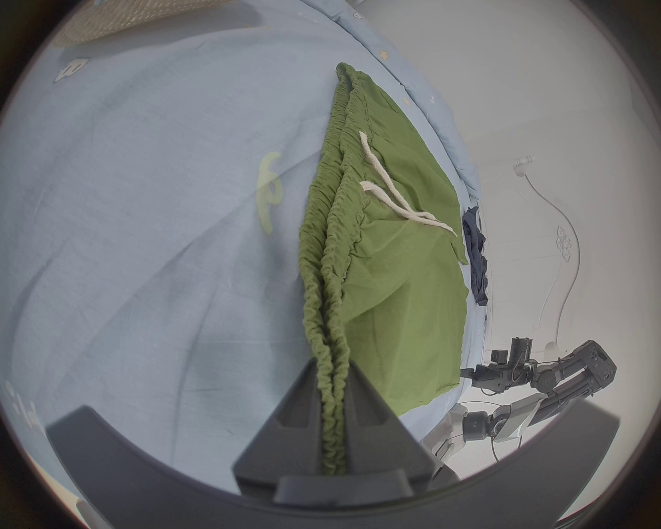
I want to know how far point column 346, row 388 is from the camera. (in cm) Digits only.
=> 6.4
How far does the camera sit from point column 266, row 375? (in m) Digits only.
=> 0.092
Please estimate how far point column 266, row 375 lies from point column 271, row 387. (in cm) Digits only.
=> 0.9
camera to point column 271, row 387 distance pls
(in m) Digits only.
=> 0.092
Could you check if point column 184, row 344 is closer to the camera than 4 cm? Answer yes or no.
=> No
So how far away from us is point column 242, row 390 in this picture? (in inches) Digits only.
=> 3.2
